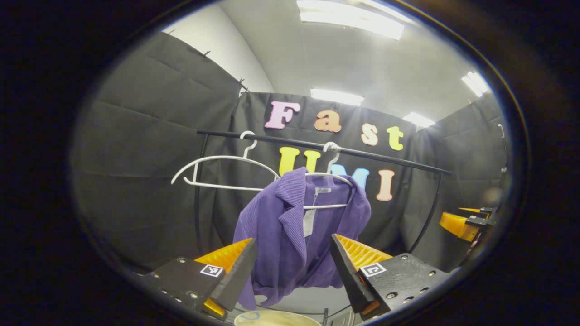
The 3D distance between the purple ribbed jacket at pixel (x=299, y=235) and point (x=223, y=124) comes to 140.4 centimetres.
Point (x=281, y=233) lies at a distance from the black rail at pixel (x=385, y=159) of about 38.6 centimetres.
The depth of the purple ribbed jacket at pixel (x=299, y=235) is 26.7 centimetres.
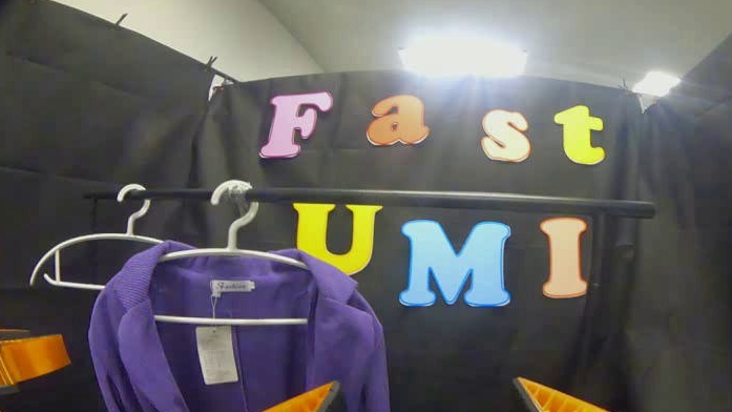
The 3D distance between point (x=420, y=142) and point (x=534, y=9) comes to 202.9 centimetres.
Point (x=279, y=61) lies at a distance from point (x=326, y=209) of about 214.4 centimetres.
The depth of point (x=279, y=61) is 262.5 centimetres.
